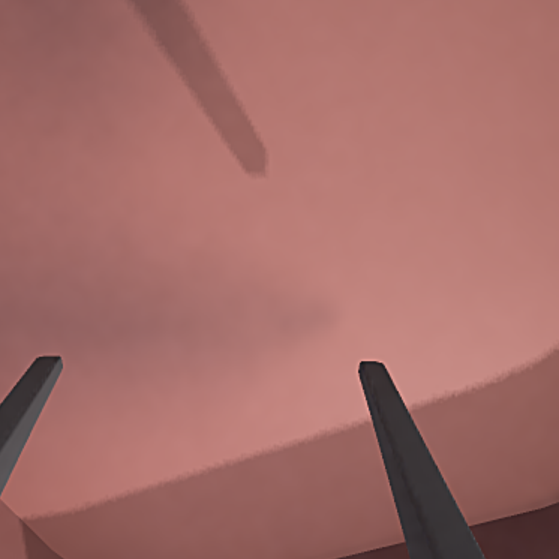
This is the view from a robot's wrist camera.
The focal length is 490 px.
From the viewpoint of this photo, the bin at pixel <240, 251> is 16.6 centimetres away.
The distance from the camera to pixel <159, 423> minus the distance to pixel <62, 225> comes out to 4.2 centimetres.
In this image, the depth of pixel <180, 301> is roughly 17.5 centimetres.
Relative to the camera, pixel <361, 176> sits at a depth of 15.6 centimetres.
Measured in 3D, the distance from the bin at pixel <240, 251> to pixel <159, 423> is 8.6 centimetres.
Measured point to point, pixel <420, 360> and pixel <60, 29> are 16.1 centimetres apart.
From the lens, pixel <390, 532> is about 23.8 centimetres away.
Measured from the camera, the closer of pixel <420, 360> and pixel <60, 29> is pixel <60, 29>.
